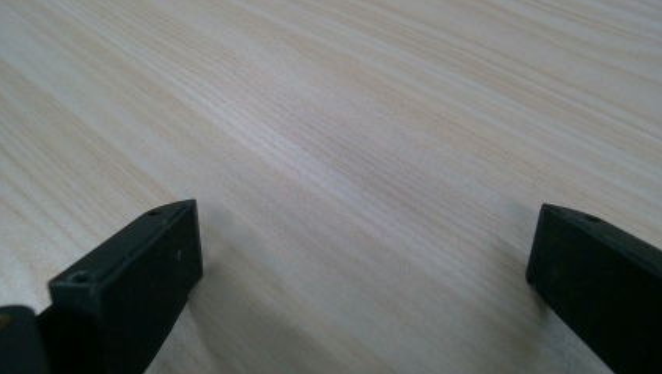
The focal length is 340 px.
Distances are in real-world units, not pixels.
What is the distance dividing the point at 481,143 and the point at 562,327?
59mm

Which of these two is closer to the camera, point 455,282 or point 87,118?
point 455,282

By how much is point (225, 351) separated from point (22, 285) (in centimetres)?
6.1

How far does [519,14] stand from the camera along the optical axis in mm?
148

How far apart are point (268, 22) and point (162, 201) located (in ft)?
0.287

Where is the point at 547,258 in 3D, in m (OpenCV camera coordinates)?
(0.050, 0.016, 0.078)

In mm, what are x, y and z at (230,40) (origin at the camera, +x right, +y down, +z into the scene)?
(-41, -60, 139)

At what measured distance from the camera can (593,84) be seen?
0.425 feet

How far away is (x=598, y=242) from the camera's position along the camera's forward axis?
0.065 metres

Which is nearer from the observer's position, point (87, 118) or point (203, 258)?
point (203, 258)

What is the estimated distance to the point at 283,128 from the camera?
0.119m

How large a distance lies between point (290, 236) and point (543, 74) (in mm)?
115

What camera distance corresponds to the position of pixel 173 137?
0.384ft

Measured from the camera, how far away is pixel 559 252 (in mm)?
75

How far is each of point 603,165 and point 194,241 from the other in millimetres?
128

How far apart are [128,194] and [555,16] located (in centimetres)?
18.3

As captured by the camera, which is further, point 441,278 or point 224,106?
point 224,106

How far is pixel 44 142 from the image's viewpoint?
0.116m

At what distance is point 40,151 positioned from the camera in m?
0.114

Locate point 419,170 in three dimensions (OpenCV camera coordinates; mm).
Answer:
(29, -5, 112)

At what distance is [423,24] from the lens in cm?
14.4
